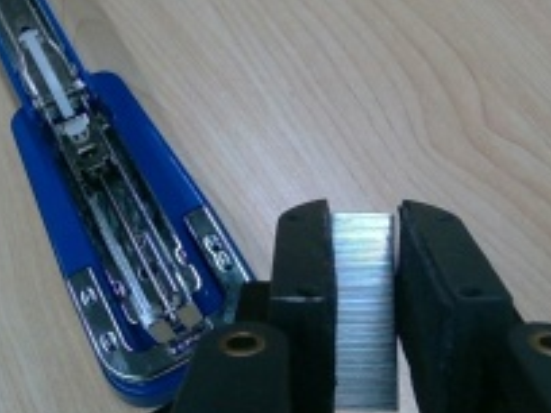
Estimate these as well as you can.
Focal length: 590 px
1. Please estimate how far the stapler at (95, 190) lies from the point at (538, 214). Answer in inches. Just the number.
6.2
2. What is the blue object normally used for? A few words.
fastening papers together
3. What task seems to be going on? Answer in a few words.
loading staples into a stapler
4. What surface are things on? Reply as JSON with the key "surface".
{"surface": "light wood-grain tabletop"}
